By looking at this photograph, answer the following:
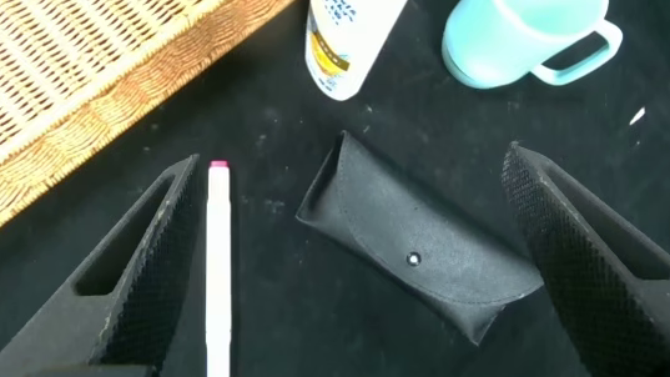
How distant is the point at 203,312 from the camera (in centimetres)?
27.6

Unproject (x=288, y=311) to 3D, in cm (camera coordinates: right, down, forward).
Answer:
(-3.3, 8.6, 28.3)

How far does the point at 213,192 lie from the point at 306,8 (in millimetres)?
169

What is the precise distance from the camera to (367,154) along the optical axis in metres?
0.274

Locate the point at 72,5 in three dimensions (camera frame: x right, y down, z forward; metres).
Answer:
(-0.195, -0.136, 0.287)

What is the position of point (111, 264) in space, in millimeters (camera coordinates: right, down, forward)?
(-45, 15, 80)

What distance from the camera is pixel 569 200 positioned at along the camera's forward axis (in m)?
0.097

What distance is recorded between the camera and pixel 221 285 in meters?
0.273

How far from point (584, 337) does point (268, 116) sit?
25.5 centimetres

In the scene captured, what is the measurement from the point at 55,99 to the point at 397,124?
25.1 centimetres

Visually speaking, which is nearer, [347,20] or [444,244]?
[347,20]

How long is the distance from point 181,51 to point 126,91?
0.045m

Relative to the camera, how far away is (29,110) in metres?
0.270

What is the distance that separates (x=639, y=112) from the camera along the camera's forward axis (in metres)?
0.356

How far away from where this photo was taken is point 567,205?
94 millimetres

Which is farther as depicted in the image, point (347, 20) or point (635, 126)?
point (635, 126)

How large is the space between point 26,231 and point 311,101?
0.220m

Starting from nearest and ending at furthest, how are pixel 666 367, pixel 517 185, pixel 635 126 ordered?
pixel 666 367 < pixel 517 185 < pixel 635 126

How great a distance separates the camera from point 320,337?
284 millimetres

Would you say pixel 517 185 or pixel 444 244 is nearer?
pixel 517 185

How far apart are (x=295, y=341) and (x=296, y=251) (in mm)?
61

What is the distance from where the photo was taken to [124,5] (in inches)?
11.55

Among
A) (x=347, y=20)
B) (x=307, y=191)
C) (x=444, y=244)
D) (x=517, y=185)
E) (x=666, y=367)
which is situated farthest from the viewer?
(x=307, y=191)
